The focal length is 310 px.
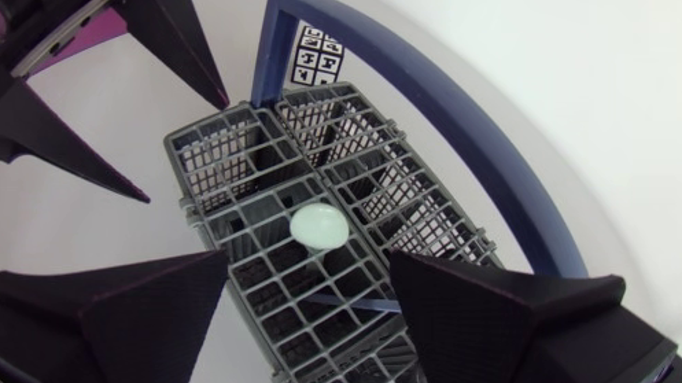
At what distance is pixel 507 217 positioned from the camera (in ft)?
0.26

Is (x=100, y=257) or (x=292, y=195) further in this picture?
(x=100, y=257)

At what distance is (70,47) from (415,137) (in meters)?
0.58

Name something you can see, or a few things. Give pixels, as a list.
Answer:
- spoon (319, 225)

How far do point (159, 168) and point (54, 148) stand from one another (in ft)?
0.74

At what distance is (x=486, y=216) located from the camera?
364 millimetres

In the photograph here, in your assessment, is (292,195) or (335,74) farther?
(335,74)

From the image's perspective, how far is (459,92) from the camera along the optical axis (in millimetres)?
89

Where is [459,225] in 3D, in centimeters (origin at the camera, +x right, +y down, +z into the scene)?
(7.5, 2.2, 18.8)

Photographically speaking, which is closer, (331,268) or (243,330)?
(331,268)

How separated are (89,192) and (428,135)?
0.42m

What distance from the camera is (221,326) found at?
225 mm

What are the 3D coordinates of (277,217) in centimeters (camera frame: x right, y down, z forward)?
(-3.2, 1.4, 15.8)

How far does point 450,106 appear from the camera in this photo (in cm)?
8.5

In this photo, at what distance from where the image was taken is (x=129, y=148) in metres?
0.28

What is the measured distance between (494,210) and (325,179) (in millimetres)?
288

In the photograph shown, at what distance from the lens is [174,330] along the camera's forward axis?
66 mm

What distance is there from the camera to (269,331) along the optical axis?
0.13m
